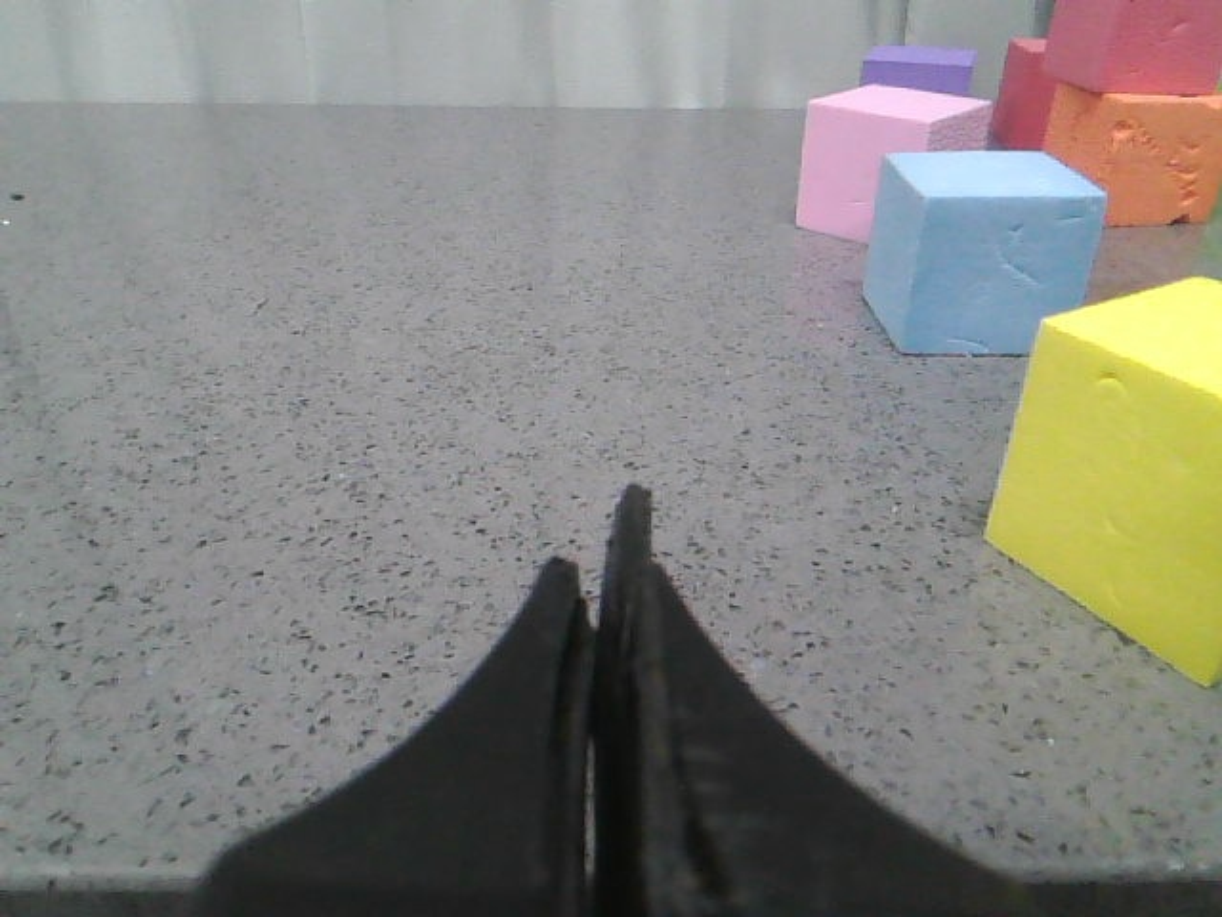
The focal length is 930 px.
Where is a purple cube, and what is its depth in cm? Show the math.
Pixel: (927, 67)
Endpoints: (864, 66), (972, 72)
Size in pixels = sqrt((972 - 864)^2 + (72 - 66)^2) = 108 px
Actual size: about 6.0 cm
Distance from the camera = focal length * actual size / size in pixels = 930 * 6.0 / 108 = 51.7 cm
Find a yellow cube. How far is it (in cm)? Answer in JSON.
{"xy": [1110, 488], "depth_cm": 20.7}
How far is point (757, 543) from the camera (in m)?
0.241
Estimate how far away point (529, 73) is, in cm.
71.4
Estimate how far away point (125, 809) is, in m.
0.170
